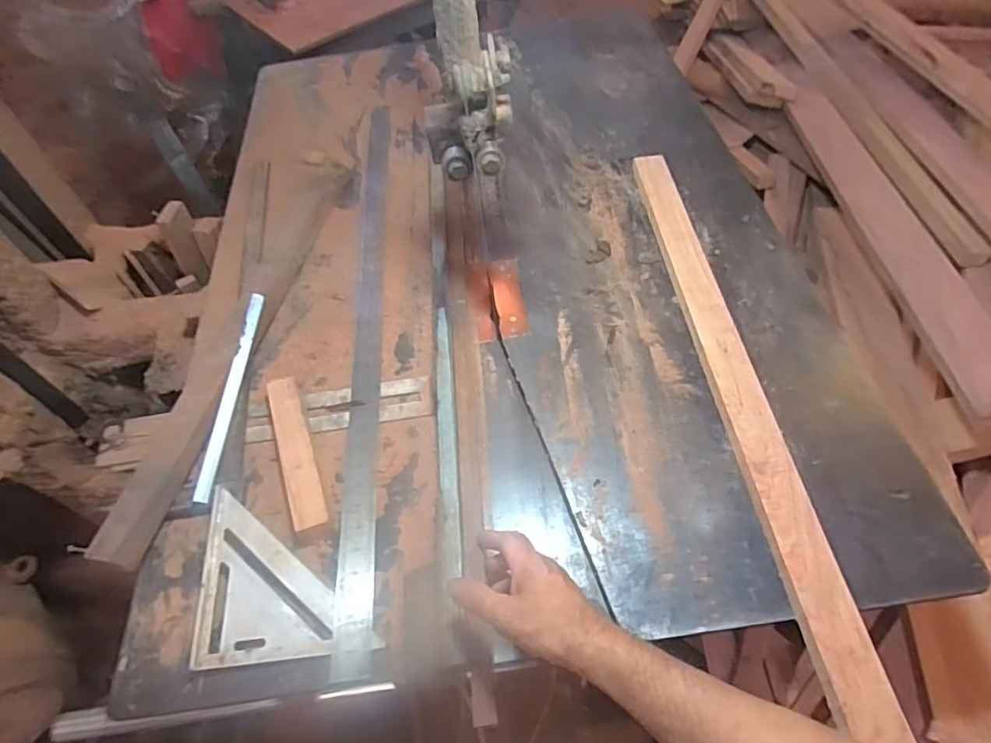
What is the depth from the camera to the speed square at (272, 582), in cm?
60.9
